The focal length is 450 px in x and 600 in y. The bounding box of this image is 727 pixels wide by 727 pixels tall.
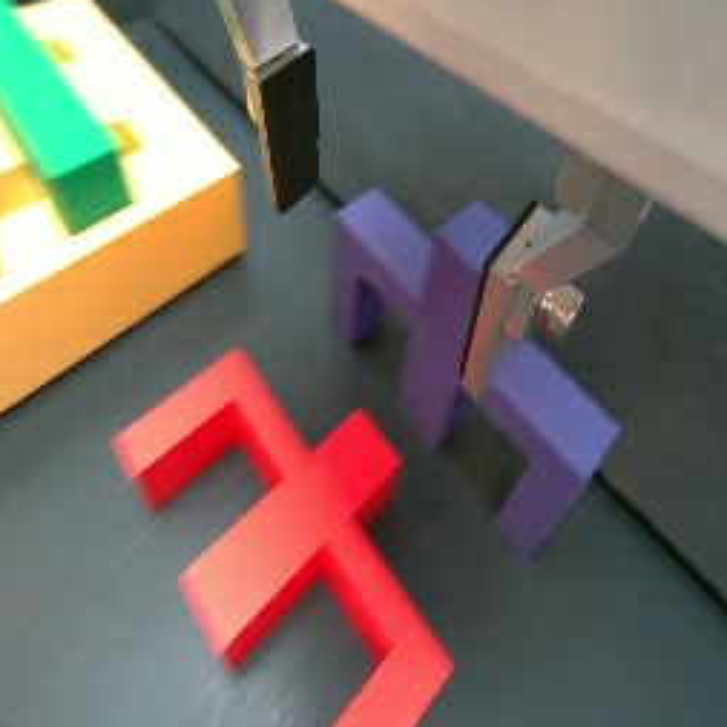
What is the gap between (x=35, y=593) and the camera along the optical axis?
0.202m

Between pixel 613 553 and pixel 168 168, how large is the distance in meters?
0.303

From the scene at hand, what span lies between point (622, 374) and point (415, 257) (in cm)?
12.6

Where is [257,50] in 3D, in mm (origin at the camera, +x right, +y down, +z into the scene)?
(-33, -73, 138)

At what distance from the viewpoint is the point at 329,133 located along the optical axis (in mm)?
346

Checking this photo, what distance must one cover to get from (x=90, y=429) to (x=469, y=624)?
214 millimetres

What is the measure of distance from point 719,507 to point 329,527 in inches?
7.78

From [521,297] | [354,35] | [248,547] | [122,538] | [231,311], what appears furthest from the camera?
[354,35]

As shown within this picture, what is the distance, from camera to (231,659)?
0.610 ft

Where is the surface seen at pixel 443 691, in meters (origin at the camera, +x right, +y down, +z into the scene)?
(0.036, 0.111, 0.202)

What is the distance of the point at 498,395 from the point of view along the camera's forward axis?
0.658ft

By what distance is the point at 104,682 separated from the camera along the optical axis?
189mm

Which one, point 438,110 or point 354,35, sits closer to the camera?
point 438,110

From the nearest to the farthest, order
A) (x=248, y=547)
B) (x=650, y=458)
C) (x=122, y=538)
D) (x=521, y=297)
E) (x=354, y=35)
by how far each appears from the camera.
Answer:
(x=521, y=297) < (x=248, y=547) < (x=122, y=538) < (x=650, y=458) < (x=354, y=35)

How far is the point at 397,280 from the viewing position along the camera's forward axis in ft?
0.740

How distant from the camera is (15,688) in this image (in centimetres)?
18.5

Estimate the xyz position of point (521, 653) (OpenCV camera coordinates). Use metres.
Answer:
(0.075, 0.103, 0.213)

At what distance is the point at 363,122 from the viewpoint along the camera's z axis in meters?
0.330

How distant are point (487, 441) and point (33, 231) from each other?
26.7 centimetres

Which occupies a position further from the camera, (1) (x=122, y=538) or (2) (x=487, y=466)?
(2) (x=487, y=466)

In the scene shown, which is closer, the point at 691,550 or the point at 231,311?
the point at 691,550

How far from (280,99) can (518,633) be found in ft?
0.674

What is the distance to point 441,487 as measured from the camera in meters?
0.250
